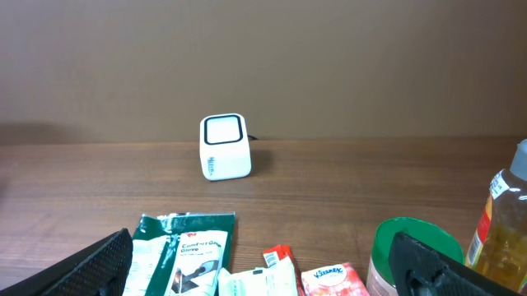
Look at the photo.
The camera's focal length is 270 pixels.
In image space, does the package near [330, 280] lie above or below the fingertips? below
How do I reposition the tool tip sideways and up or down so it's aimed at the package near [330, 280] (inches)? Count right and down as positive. [2.6, 6.0]
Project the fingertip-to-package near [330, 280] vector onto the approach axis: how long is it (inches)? 4.3
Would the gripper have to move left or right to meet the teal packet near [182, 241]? left
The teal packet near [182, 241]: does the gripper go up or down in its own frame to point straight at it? down
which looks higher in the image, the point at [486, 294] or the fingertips the fingertips
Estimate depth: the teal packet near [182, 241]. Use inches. 13.8
